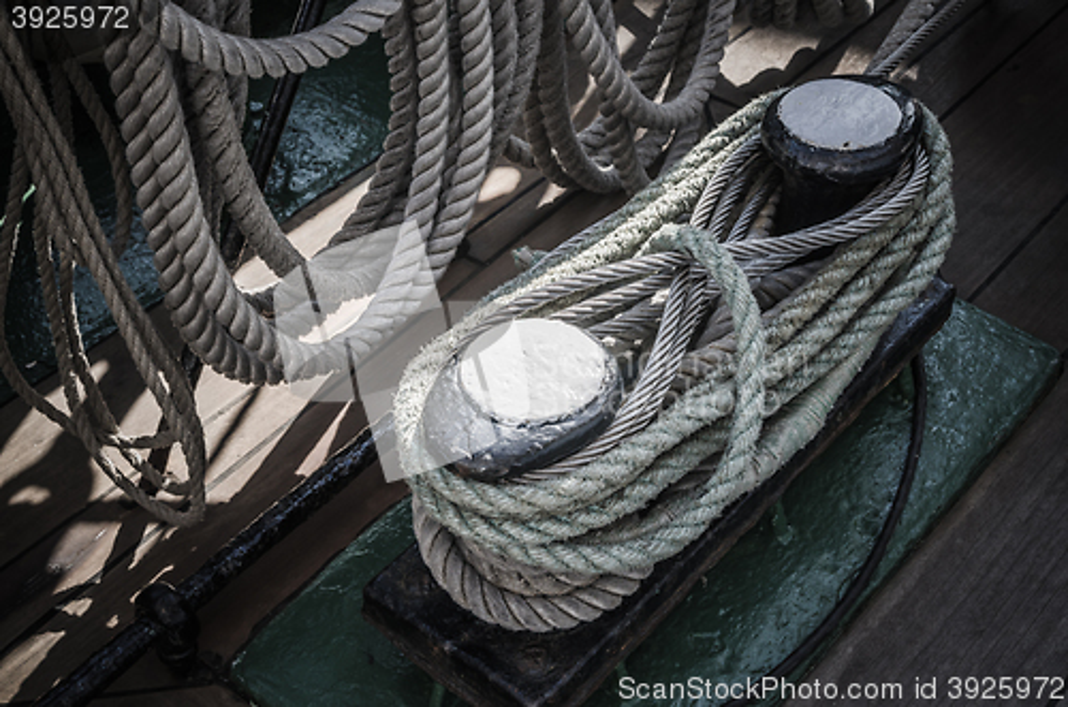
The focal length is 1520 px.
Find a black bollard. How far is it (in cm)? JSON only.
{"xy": [836, 144], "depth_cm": 181.8}
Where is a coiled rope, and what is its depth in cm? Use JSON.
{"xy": [678, 387], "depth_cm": 172.9}
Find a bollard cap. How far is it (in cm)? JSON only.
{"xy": [520, 398], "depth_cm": 160.5}
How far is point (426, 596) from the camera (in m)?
1.75
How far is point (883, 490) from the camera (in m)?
2.07
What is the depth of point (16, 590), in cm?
210.3
